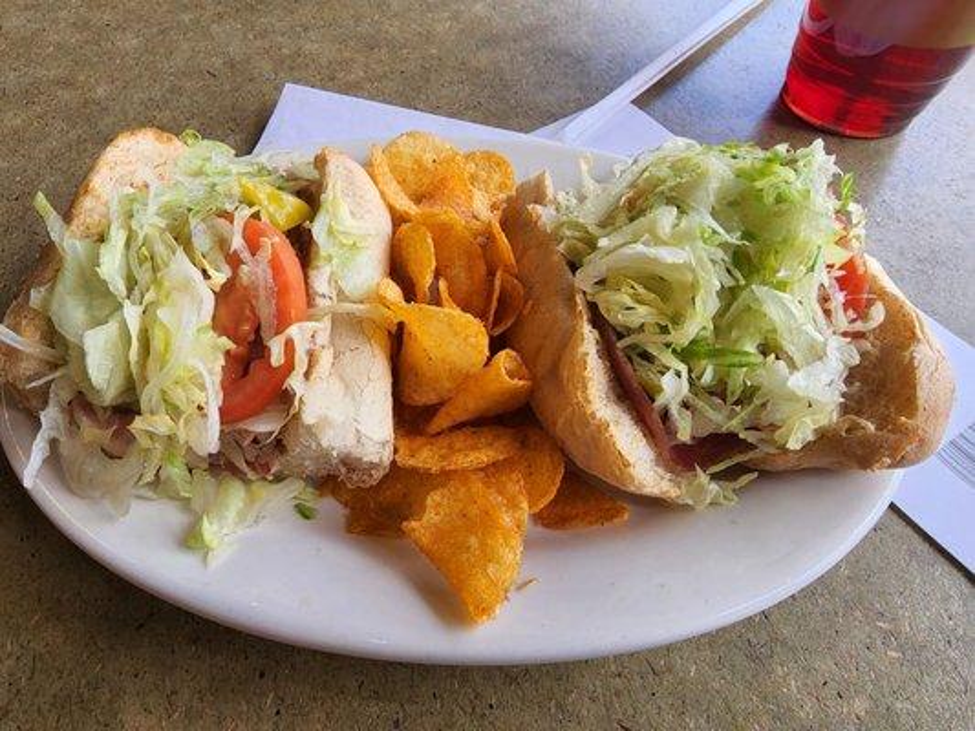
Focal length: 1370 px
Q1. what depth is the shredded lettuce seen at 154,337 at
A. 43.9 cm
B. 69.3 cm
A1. A

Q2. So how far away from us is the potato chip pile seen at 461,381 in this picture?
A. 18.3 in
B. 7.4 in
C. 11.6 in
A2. A

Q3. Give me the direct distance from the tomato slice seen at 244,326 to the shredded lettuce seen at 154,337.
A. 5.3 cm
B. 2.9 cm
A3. B

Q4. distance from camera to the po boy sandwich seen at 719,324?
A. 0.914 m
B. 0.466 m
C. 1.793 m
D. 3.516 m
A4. B

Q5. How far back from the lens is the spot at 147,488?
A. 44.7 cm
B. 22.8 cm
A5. A

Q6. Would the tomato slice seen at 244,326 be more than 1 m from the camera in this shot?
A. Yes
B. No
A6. B

